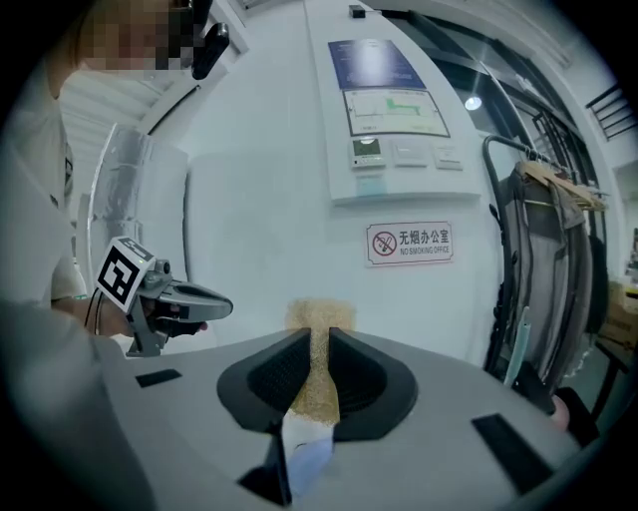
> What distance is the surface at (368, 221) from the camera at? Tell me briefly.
Measured from the camera, the surface at (368, 221) is 388 millimeters away.
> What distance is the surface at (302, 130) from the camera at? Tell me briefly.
Measured from the camera, the surface at (302, 130) is 409 millimeters away.
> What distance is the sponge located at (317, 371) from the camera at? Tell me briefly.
Measured from the camera, the sponge located at (317, 371) is 104 millimeters away.
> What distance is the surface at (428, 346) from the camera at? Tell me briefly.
Measured from the camera, the surface at (428, 346) is 345 millimeters away.
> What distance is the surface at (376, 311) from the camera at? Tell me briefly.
Measured from the camera, the surface at (376, 311) is 386 millimeters away.
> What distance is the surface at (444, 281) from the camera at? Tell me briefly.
Measured from the camera, the surface at (444, 281) is 340 millimeters away.
